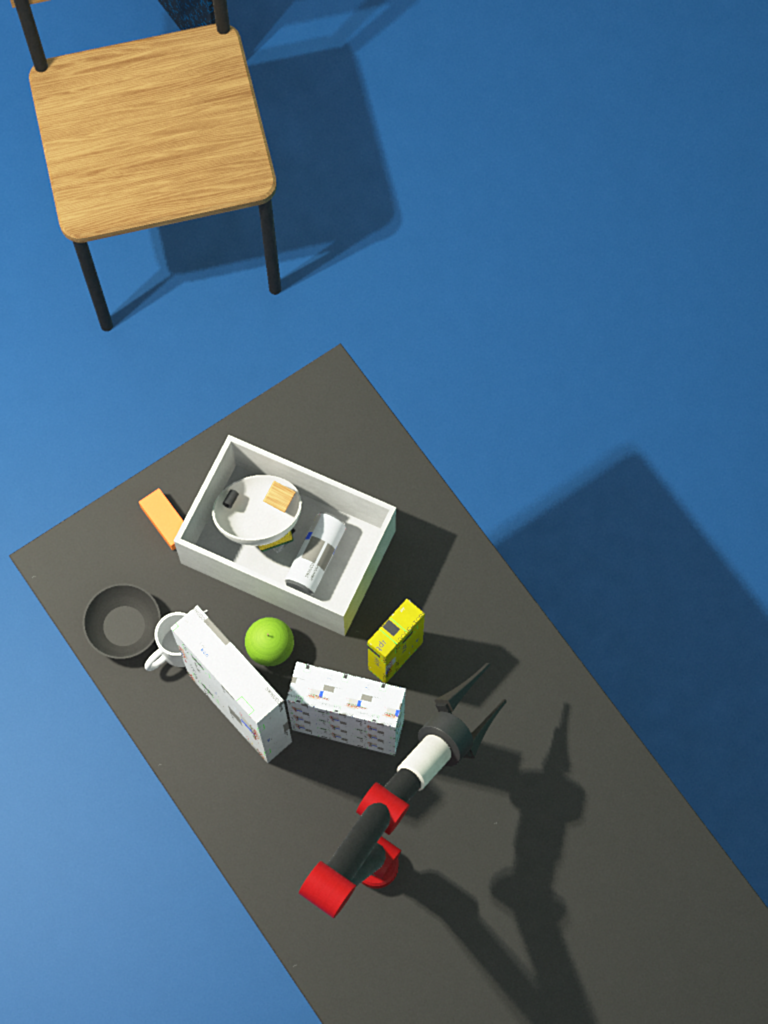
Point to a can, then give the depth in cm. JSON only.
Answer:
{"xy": [315, 553], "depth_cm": 315.2}

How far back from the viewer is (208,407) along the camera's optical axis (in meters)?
4.190

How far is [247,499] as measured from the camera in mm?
3196

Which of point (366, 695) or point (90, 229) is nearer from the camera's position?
point (366, 695)

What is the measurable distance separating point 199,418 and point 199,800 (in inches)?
50.91

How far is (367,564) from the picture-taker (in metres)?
3.079

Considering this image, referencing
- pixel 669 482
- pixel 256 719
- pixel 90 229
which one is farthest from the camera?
pixel 669 482

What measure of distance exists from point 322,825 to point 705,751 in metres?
1.161

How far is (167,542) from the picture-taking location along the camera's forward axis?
126.15 inches

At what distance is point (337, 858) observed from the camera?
8.735 ft

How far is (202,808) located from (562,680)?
61.6 cm

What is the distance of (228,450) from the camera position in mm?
3160

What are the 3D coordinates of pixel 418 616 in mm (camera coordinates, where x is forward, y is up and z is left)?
(2996, -162, -54)

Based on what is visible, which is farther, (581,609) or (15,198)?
(15,198)

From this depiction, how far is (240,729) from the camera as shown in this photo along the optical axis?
10.088 feet

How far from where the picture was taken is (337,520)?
317.4 centimetres

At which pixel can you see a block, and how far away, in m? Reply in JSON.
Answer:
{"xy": [162, 516], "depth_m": 3.203}

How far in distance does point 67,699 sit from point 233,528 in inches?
38.57

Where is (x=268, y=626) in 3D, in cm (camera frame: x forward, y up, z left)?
(309.6, -18.4, 18.5)
